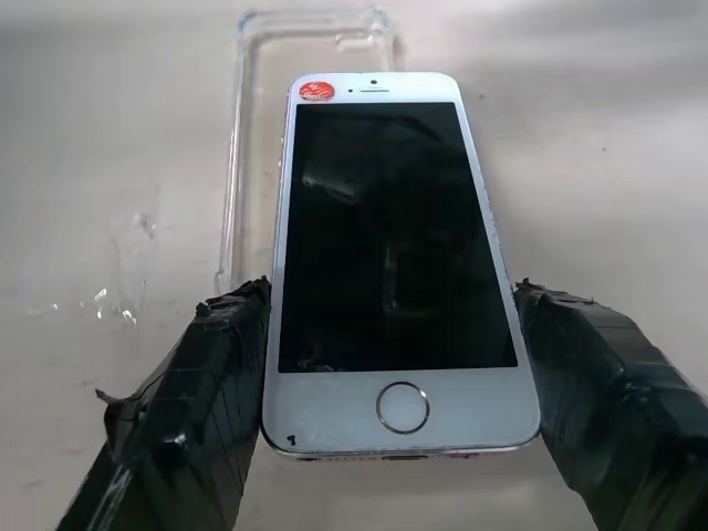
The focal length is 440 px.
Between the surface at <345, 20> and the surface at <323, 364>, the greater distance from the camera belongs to the surface at <345, 20>.
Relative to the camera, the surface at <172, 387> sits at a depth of 6.1 cm.
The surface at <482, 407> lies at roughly 8.2 cm from the camera.
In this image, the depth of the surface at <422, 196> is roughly 11.3 cm.
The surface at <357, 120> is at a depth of 13.0 cm.
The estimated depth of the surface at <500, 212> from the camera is 13.1 cm.
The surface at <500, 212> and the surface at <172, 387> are 10.5 cm apart.
